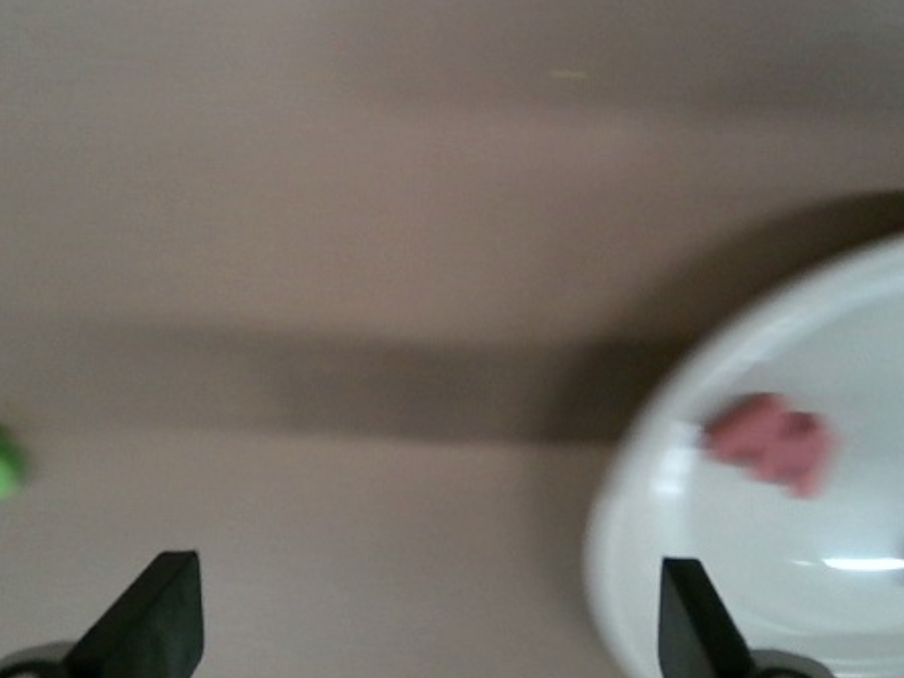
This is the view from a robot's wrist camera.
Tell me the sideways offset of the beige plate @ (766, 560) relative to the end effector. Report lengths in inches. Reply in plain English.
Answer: The lateral move that lines the hand up with the beige plate @ (766, 560) is 3.9 in right.
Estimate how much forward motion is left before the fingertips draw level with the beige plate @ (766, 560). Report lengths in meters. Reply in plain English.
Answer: Counting only the direction the gripper points, the beige plate @ (766, 560) is ahead of the jaw tips by 0.076 m.
